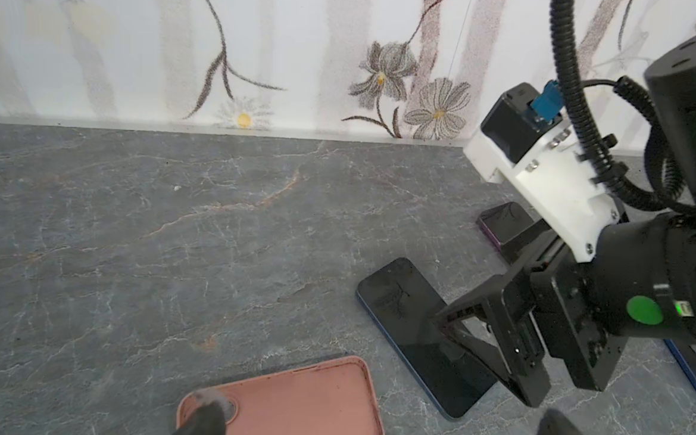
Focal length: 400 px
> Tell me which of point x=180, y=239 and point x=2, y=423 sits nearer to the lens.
point x=2, y=423
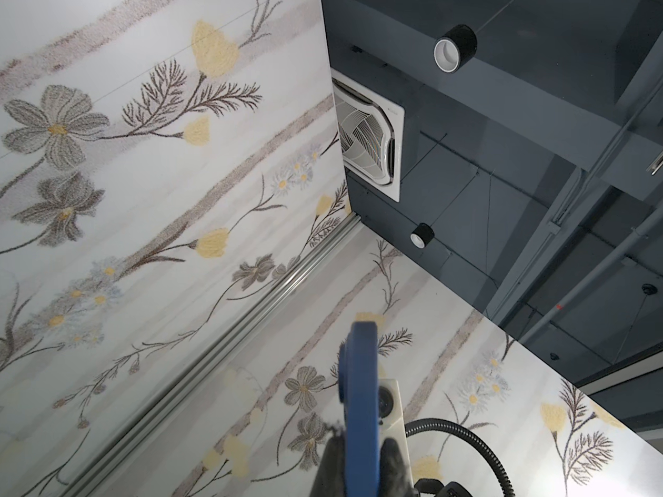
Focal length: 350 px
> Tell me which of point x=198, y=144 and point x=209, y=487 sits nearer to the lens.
point x=198, y=144
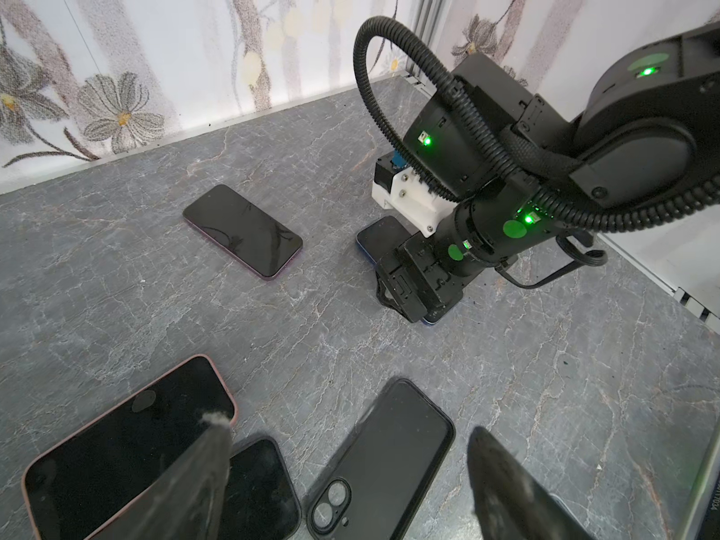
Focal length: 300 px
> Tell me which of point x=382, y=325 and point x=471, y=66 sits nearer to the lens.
point x=471, y=66
